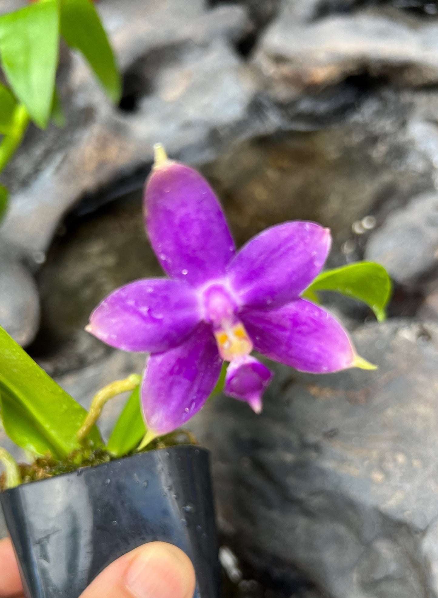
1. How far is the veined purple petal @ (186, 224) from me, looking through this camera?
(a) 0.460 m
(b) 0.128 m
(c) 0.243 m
b
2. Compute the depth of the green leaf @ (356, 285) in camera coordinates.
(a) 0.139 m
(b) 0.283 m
a
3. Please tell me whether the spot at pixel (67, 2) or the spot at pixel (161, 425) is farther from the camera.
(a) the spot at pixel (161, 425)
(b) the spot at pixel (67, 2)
b
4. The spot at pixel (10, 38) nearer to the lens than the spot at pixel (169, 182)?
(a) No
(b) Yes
a
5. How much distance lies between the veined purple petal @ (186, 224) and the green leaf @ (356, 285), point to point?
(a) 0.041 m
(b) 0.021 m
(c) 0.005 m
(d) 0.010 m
a
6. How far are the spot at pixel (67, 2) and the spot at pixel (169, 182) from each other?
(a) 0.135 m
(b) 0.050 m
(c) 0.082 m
c
